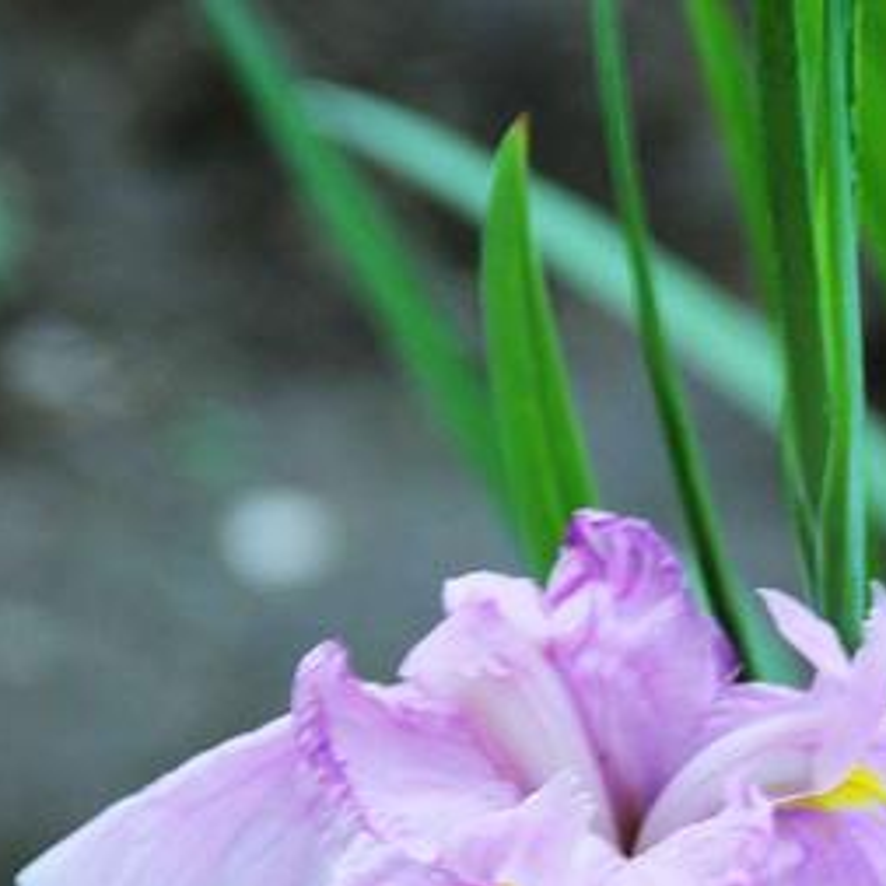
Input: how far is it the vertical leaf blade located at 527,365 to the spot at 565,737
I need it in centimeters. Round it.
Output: about 7 cm
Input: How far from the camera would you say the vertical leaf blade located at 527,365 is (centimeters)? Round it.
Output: about 57 cm
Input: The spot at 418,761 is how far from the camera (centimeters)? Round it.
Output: about 51 cm
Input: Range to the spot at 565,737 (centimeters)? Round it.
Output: about 52 cm
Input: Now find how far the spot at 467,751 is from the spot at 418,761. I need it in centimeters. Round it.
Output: about 1 cm
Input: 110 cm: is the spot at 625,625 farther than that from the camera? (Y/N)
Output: N
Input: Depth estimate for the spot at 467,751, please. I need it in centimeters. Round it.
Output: about 52 cm
